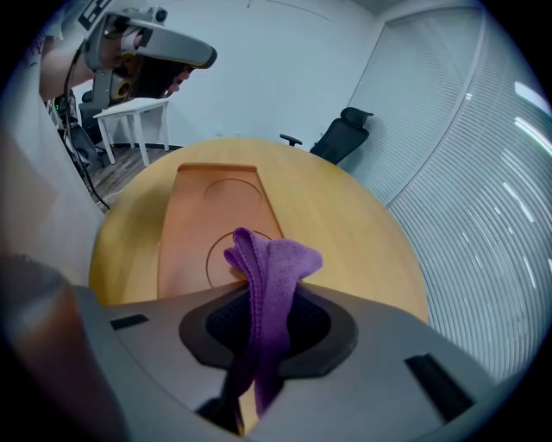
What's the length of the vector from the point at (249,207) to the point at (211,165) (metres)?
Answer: 0.110 m
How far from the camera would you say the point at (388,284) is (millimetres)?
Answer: 258 mm
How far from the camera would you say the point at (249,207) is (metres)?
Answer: 0.190 m
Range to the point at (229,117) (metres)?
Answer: 1.443 m
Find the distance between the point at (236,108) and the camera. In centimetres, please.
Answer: 135.4 cm
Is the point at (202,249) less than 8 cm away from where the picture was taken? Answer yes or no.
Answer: no
